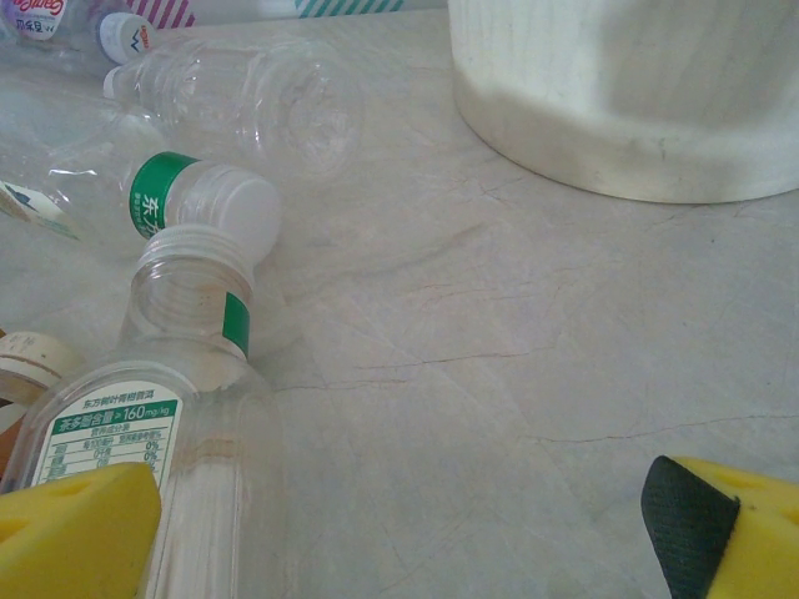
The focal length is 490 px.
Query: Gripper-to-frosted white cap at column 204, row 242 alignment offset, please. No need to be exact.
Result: Left: 7 cm, up: 2 cm
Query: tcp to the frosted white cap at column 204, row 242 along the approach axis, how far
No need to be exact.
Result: ~9 cm
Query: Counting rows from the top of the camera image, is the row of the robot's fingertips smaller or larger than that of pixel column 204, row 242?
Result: Larger
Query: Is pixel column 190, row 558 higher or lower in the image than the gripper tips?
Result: Lower
